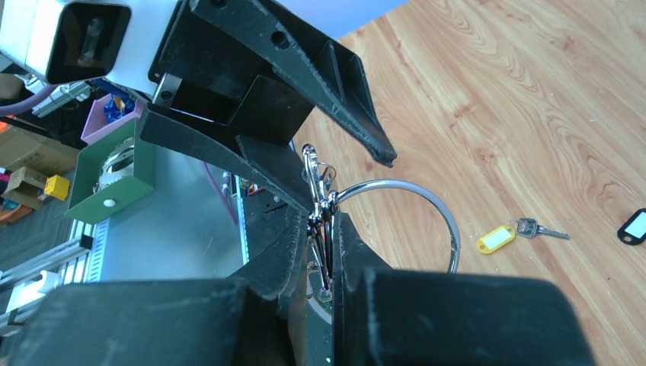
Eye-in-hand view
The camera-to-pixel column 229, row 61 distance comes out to 18cm.
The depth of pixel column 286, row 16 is 17cm.
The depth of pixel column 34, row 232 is 240cm.
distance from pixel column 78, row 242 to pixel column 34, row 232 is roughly 234cm
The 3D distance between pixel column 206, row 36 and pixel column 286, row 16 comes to 4cm.
